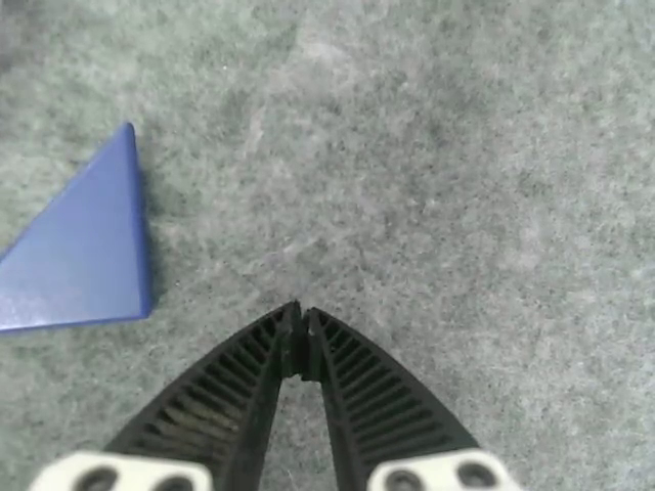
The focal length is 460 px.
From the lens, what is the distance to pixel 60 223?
11.0cm

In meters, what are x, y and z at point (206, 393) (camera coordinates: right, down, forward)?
(-0.023, 0.030, 0.092)

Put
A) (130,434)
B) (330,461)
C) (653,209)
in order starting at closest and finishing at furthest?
(130,434), (330,461), (653,209)

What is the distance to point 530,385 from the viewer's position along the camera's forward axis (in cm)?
14.4

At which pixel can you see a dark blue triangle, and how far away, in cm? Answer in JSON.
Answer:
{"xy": [77, 256], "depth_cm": 11.1}

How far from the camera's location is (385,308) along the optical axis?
0.135 m

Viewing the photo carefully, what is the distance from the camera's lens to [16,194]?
4.58 inches

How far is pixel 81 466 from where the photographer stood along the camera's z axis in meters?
0.071

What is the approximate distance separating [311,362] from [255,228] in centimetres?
3.9

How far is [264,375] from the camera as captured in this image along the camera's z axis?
0.098 m

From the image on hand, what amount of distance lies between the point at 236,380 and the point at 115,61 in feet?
0.285

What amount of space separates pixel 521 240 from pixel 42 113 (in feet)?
0.453

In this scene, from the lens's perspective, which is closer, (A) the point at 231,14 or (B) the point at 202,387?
(B) the point at 202,387

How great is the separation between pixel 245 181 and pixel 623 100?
0.123 m

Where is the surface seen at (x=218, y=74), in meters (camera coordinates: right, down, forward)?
(-0.028, -0.045, 0.125)

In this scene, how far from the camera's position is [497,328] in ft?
0.466

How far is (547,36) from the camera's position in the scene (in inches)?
5.64

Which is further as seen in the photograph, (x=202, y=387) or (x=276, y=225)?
(x=276, y=225)
